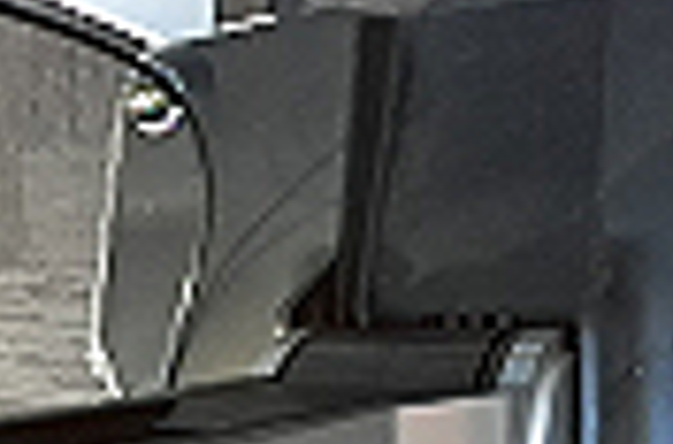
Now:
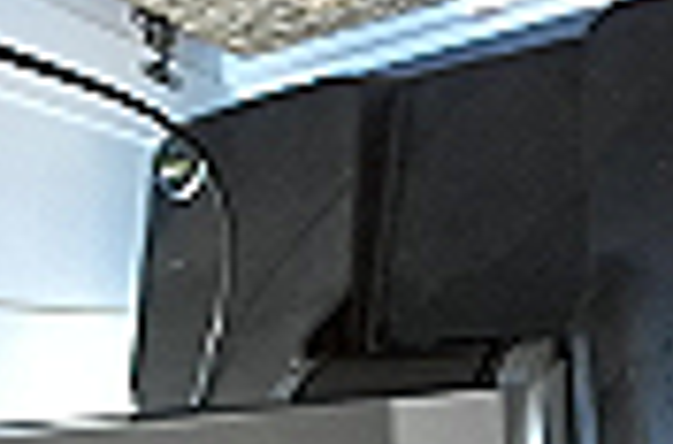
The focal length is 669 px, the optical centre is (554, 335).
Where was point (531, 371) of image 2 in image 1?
[537, 366]
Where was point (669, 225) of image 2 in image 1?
out of view
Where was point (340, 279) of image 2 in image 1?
[330, 239]
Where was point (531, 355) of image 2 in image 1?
[538, 348]
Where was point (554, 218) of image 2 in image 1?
[564, 189]
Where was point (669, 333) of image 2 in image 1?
out of view
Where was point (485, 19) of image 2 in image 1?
out of view
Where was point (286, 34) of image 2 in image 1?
out of view
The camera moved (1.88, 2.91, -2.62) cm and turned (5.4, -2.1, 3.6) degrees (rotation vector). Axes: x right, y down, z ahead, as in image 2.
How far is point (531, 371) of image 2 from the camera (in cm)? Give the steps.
Same point in image 1: (537, 366)
Lens distortion: small
With the camera's turn undone = (537, 366) rotated by (-5.4, 2.1, -3.6) degrees = (565, 430)
Parallax in y = 430 - 371 = 59 px
Pixels from centre = 430 - 335 = 95 px
Depth = (focal length * move down - pixels from centre * move ahead) / parallax = (669 * 2.91 - 95 * (-2.62)) / 59 = (1946.79 - (-248.9)) / 59 = 2195.69 / 59 = 37.2 cm
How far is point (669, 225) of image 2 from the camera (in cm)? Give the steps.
Same point in image 1: out of view, so can't triangulate
Depth: about 42.3 cm
